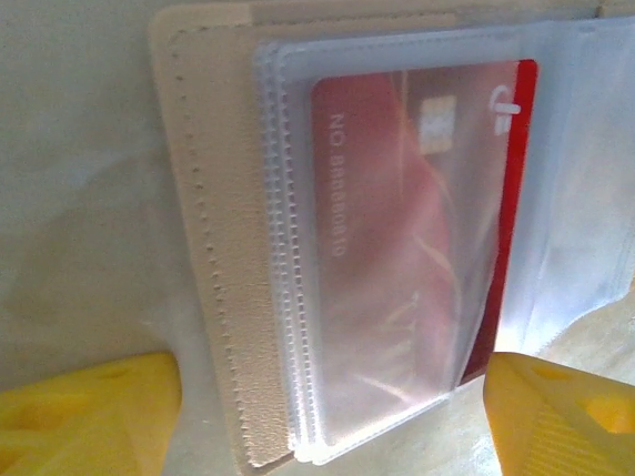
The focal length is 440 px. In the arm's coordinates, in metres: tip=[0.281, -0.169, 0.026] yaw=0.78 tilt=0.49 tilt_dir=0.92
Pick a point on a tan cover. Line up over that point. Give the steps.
Tan cover: pixel (204, 43)
Going straight down, the gripper lands at: (312, 348)
Error right in the picture: about -0.018 m
Error up in the picture: about 0.066 m
Picture right, in the arm's axes = (cos(yaw), sin(yaw)) = (cos(0.78), sin(0.78)) = (0.711, 0.703)
Picture up, in the arm's axes = (-sin(yaw), cos(yaw)) = (-0.703, 0.711)
Move = error right * picture right + error up * picture up = -0.018 * (0.711, 0.703) + 0.066 * (-0.703, 0.711) = (-0.059, 0.034) m
New position = tip + move = (0.281, -0.169) + (-0.059, 0.034) = (0.222, -0.135) m
Length of the move = sqrt((-0.059)^2 + 0.034^2) = 0.068 m
Lined up already (within 0.02 m)? 0.068 >= 0.02, so no
